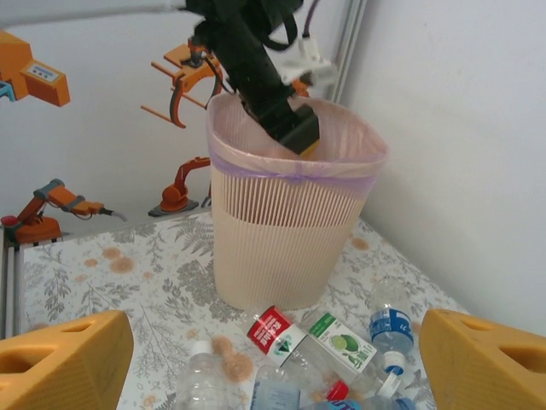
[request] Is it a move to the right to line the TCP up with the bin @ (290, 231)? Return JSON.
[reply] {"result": true}
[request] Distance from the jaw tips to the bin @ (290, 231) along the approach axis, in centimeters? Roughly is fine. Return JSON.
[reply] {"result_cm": 32}
